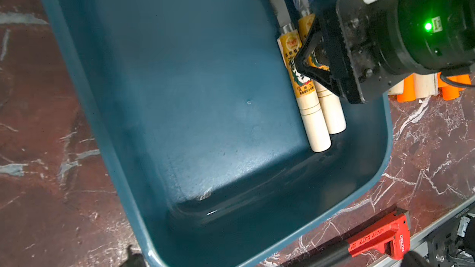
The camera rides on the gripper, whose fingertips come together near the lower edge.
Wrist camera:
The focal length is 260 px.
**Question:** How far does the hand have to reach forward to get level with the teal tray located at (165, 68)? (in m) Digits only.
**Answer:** 0.158

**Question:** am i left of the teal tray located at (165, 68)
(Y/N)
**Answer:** N

